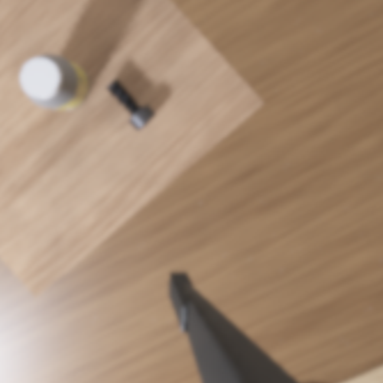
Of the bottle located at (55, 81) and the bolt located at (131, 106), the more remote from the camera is the bolt.
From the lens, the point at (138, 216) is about 481 mm away.
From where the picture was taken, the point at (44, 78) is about 345 mm away.
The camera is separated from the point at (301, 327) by 508 mm.
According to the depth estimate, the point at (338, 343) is 513 mm from the camera.
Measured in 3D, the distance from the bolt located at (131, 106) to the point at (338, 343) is 306 mm.
